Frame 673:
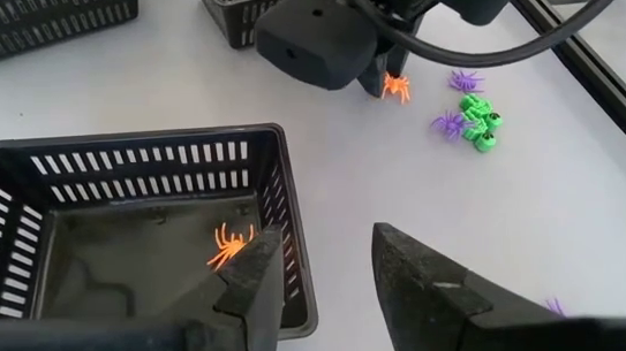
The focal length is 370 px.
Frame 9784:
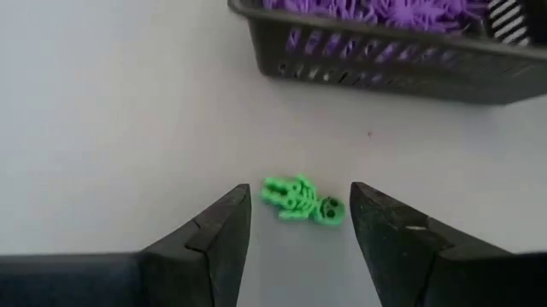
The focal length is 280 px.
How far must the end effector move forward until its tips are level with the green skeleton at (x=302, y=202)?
7 millimeters
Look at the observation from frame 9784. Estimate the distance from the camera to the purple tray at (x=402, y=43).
93 millimeters
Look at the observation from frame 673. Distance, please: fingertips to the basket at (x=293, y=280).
72 millimeters
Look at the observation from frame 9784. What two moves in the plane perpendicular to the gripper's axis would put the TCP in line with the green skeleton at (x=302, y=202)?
right 2 millimeters / down 5 millimeters
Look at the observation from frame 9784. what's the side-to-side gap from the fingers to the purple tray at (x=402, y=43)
right 33 millimeters
